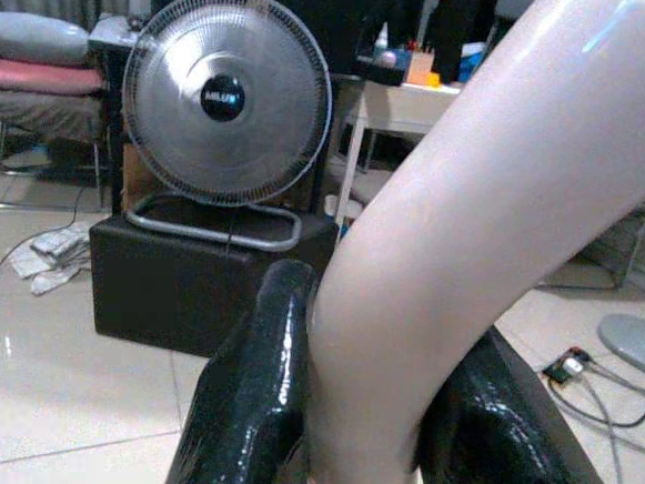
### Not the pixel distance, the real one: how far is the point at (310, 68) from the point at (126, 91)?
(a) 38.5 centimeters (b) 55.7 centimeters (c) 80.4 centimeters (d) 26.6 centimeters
(a)

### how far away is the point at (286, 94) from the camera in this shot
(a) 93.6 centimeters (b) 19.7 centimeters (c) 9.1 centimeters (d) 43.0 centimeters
(a)

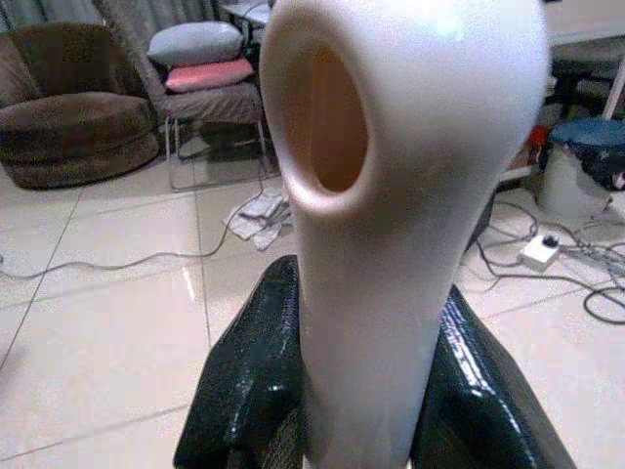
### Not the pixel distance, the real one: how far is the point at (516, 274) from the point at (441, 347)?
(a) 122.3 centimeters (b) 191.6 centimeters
(a)

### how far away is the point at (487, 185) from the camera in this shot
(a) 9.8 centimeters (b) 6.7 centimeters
(b)

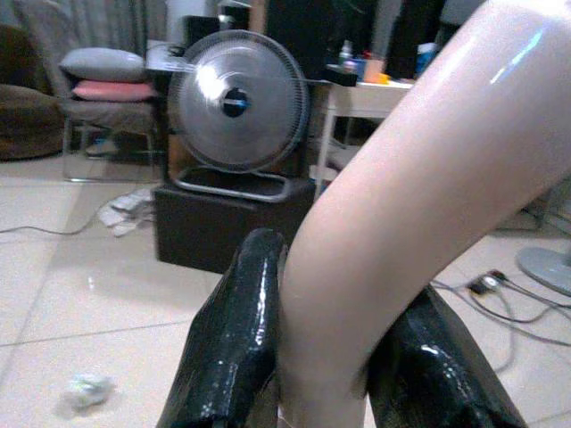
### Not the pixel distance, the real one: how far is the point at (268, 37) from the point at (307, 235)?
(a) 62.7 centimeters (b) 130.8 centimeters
(b)

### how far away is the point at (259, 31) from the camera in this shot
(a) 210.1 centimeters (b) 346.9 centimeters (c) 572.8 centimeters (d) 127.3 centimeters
(d)

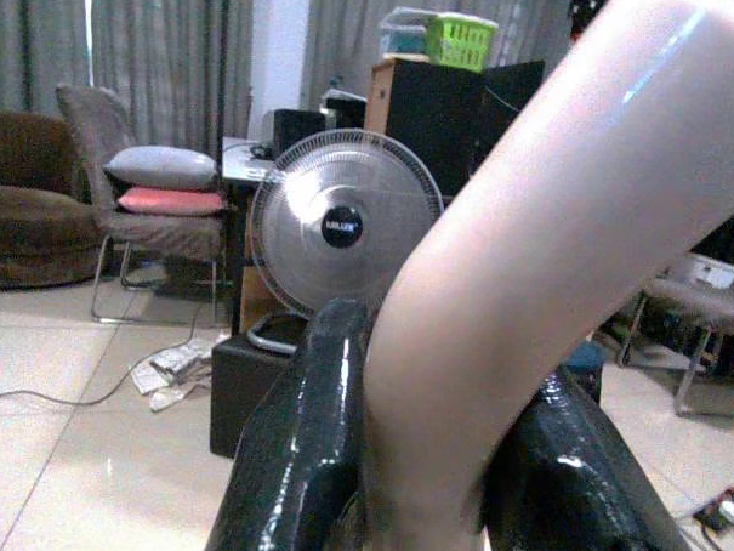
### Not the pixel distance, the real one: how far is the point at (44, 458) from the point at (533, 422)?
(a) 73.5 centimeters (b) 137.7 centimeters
(b)

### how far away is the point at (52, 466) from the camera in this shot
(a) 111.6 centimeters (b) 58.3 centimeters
(a)

